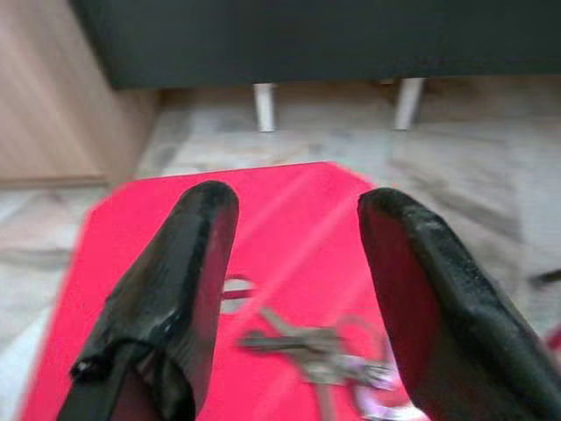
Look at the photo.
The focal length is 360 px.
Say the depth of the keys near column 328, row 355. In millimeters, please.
Around 216 mm
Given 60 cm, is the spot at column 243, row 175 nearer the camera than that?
Yes
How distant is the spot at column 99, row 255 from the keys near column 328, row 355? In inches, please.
Around 8.0 in
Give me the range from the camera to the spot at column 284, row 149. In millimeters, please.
Around 1031 mm
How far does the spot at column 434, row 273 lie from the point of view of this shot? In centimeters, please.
Around 6.1 cm
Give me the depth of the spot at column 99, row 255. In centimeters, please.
Around 29.5 cm
